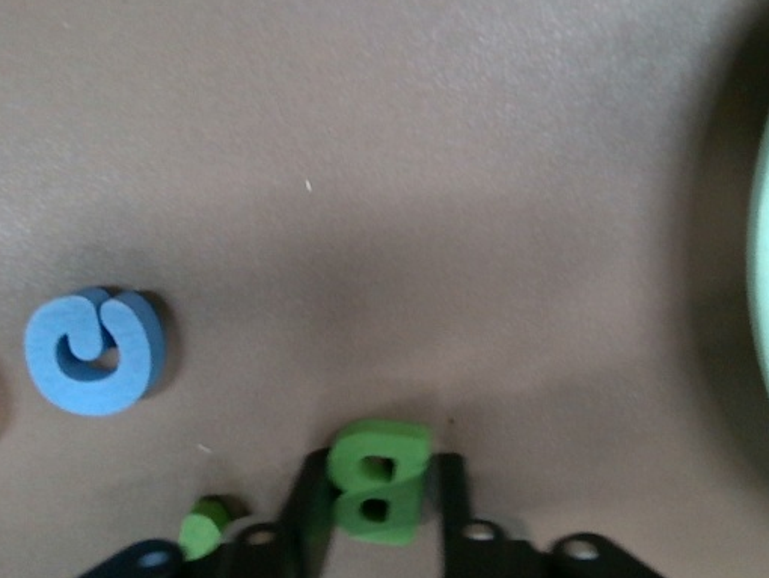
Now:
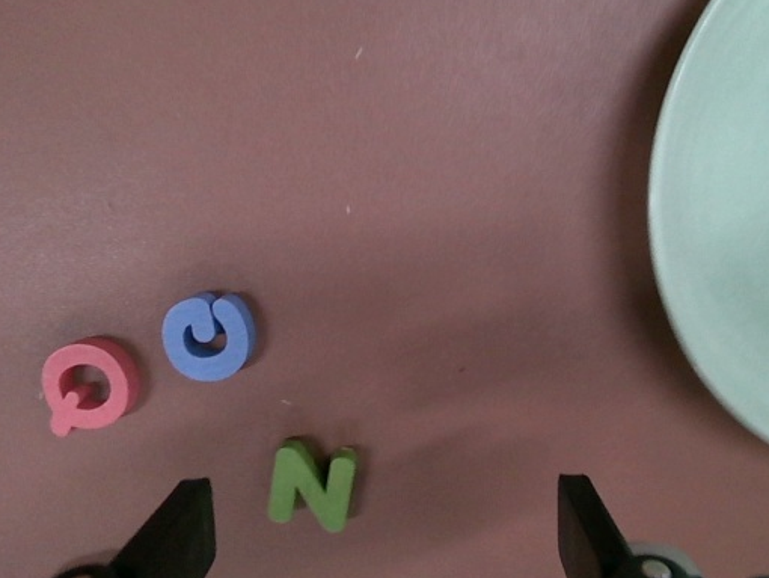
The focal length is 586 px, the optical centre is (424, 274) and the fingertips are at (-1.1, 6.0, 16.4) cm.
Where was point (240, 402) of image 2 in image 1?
[137, 445]
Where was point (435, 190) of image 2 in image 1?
[434, 167]
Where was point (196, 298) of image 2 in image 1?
[78, 296]
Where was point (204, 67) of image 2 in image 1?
out of view
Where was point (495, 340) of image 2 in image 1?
[502, 384]
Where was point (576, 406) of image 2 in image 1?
[607, 486]
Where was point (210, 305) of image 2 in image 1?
[97, 308]
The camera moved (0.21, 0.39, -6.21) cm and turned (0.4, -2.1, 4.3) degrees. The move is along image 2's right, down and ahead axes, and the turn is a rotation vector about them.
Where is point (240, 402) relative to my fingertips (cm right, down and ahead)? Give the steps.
Match in image 1: (137, 445)
Lens distortion: small
Corrected for the turn = (137, 445) rotated by (-0.4, 2.1, -4.3) degrees = (176, 467)
Parallax in y = 467 - 402 = 65 px
Pixels from centre = 467 - 274 = 193 px
Depth = (focal length * move down - pixels from centre * move ahead) / parallax = (586 * 0.39 - 193 * (-6.21)) / 65 = (228.54 - (-1198.53)) / 65 = 1427.07 / 65 = 22.0 cm
Right of the camera = (x - centre x) * depth / focal length = (240 - 424) * 22.0 / 586 = -6.9 cm
Down from the camera = (y - centre y) * depth / focal length = (402 - 274) * 22.0 / 586 = 4.8 cm
From the fingertips = (right, down, depth) - fingertips = (-6.9, 4.8, 22.0) - (-1.1, 6.0, 16.4) = (-5.8, -1.2, 5.6) cm
If I closed now, would that point be between the fingertips? no
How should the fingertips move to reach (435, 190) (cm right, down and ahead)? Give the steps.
Match in image 1: (434, 167)
Lens distortion: small
Corrected for the turn = (434, 167) rotated by (-0.4, 2.1, -4.3) degrees = (448, 170)
Parallax in y = 170 - 190 = -20 px
Pixels from centre = 170 - 274 = -104 px
Depth = (focal length * move down - pixels from centre * move ahead) / parallax = (586 * 0.39 - (-104) * (-6.21)) / (-20) = (228.54 - 645.84) / (-20) = -417.3 / (-20) = 20.9 cm
Right of the camera = (x - centre x) * depth / focal length = (435 - 424) * 20.9 / 586 = 0.4 cm
Down from the camera = (y - centre y) * depth / focal length = (190 - 274) * 20.9 / 586 = -3.0 cm
From the fingertips = (right, down, depth) - fingertips = (0.4, -3.0, 20.9) - (-1.1, 6.0, 16.4) = (1.5, -9.0, 4.5) cm
If I closed now, would that point be between the fingertips? no
